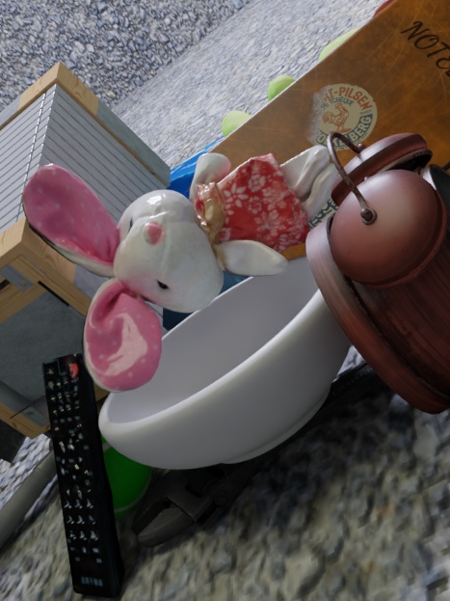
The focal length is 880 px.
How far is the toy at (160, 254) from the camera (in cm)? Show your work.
Edges: (22, 196), (329, 196)
Actual size ≈ 19.4 cm
Size in the image = 329 - 22 = 307 px
Distance from the camera = focal length × actual size / size in the image = 880 × 19.4 / 307 = 55.6 cm
